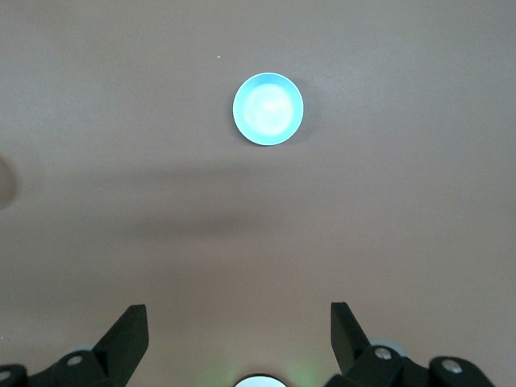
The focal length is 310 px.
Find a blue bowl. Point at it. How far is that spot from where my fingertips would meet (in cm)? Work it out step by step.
Where the fingertips would meet: at (239, 308), depth ≈ 16.4 cm
Blue bowl: at (268, 109), depth ≈ 56.2 cm
Forward = object depth - fingertip depth = 56.2 - 16.4 = 39.8 cm
Right of the fingertips ≈ 2.5 cm
Down from the fingertips ≈ -21.4 cm
Total distance = √(forward² + right² + down²) = √(39.8² + 2.5² + (-21.4)²) = 45.3 cm
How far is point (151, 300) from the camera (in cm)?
65.9
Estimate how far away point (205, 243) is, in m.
0.628
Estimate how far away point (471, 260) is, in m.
0.614
